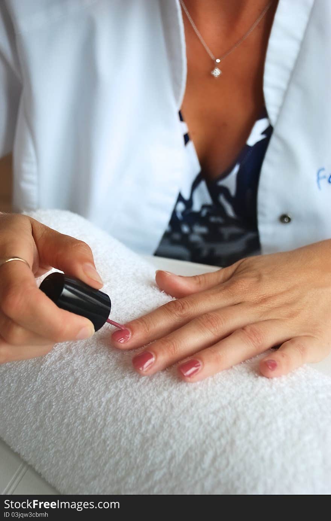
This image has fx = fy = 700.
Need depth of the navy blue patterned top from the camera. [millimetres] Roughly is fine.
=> Approximately 724 mm
